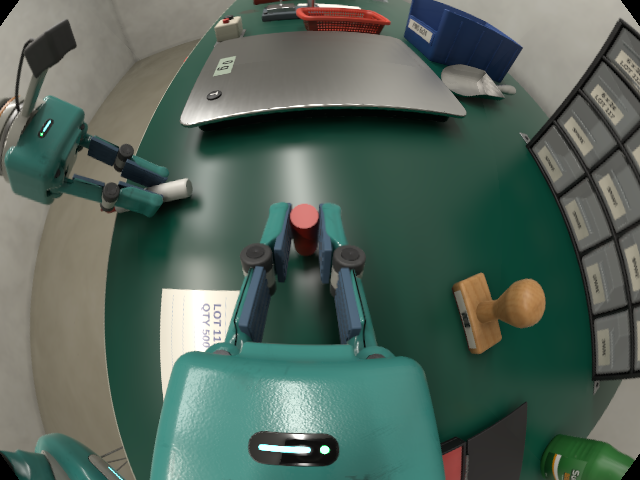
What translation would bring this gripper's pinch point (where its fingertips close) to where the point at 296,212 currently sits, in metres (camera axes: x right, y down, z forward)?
(-0.004, -0.011, -0.007)

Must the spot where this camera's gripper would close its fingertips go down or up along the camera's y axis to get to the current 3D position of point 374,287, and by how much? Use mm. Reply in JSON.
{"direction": "down", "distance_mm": 40}

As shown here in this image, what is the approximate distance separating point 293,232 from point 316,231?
0.044 ft

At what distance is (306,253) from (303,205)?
4.4 cm

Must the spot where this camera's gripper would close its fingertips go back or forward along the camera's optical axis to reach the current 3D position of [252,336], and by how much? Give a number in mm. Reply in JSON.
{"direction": "back", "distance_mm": 57}

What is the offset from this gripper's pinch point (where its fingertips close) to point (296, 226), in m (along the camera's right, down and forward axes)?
(-0.004, -0.003, -0.010)

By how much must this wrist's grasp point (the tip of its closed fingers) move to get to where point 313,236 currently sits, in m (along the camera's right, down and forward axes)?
(0.005, 0.002, 0.003)

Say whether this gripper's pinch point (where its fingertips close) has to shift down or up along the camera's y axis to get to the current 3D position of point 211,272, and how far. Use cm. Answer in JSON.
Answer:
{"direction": "down", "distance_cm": 2.9}

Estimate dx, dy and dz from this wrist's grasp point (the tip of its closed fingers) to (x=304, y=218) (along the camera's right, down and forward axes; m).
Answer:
(0.000, -0.008, -0.008)

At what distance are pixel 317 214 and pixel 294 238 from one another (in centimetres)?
2.5

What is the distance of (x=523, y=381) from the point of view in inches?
5.28

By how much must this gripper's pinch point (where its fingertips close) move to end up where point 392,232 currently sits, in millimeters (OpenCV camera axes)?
(69, -2, 49)

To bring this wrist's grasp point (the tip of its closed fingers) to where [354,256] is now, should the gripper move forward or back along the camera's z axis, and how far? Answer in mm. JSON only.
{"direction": "back", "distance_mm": 35}

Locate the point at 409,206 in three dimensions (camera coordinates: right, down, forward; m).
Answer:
(0.080, -0.030, 0.195)

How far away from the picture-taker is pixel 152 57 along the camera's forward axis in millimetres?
1875

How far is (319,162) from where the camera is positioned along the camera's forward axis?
8.18 inches

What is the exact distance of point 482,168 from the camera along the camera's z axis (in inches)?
8.80

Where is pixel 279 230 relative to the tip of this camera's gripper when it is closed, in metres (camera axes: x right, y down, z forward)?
(-0.011, -0.001, -0.020)

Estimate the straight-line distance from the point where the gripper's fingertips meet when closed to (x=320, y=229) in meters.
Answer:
0.016

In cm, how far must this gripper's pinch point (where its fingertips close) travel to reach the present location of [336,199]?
6.9
